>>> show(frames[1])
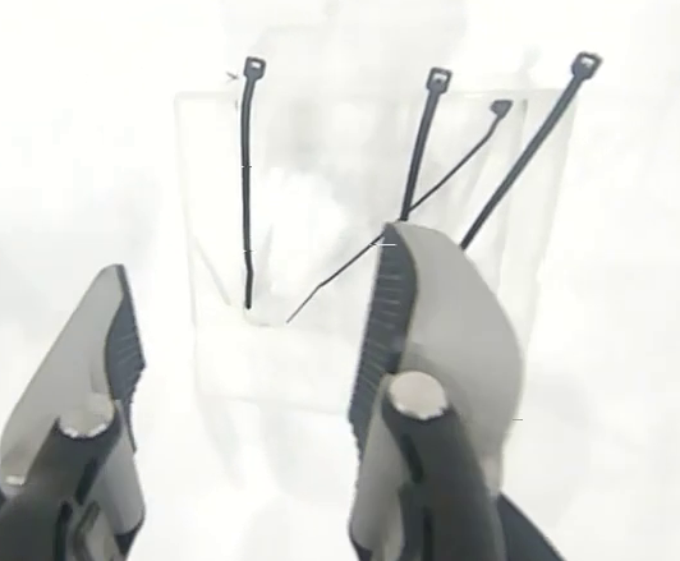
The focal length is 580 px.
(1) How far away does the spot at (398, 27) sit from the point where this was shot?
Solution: 163 mm
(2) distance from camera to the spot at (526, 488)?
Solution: 220 mm
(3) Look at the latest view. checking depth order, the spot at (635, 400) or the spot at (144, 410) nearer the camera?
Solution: the spot at (635, 400)
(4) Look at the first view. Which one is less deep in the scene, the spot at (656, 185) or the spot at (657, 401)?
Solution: the spot at (656, 185)
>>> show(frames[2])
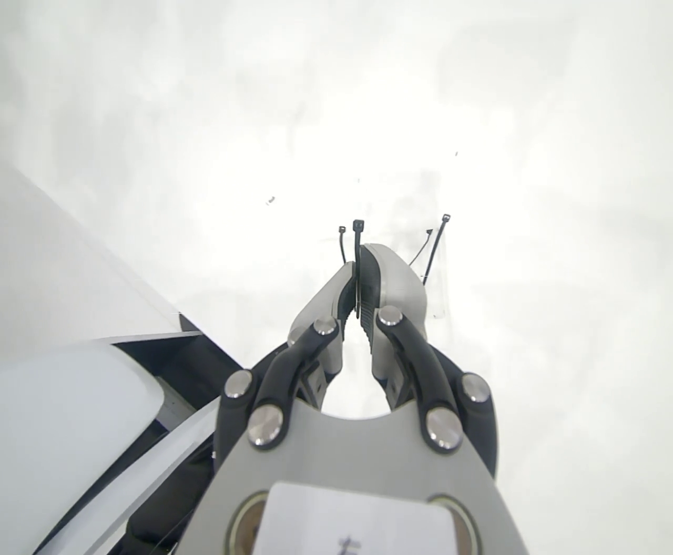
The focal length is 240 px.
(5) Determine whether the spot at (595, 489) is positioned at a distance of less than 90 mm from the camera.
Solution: no
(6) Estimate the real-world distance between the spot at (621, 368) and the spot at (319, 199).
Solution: 274 mm
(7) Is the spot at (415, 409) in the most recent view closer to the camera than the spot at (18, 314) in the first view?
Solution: yes
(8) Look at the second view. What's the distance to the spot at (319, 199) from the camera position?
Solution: 213 mm
